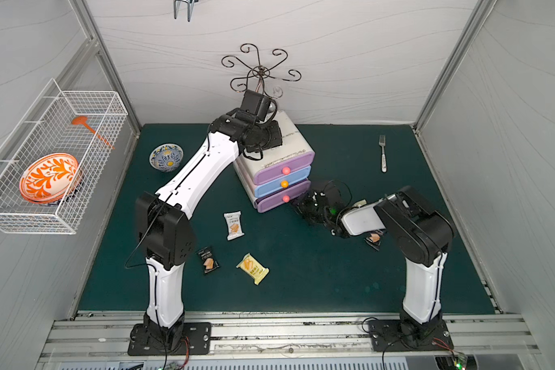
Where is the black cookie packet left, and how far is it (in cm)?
(209, 264), 85.7 cm
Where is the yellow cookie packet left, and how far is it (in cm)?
(249, 264), 85.8 cm
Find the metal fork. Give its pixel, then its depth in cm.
(382, 137), 119.8 cm
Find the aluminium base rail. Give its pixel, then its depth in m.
(69, 340), 0.759 m
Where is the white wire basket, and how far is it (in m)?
(55, 154), 0.638 m
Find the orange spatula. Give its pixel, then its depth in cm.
(81, 120), 79.5 cm
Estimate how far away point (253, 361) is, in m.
0.724
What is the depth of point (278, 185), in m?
0.912
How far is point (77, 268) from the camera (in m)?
0.859
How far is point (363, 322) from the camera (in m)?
0.760
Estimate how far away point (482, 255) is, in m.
0.936
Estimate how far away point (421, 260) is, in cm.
52.7
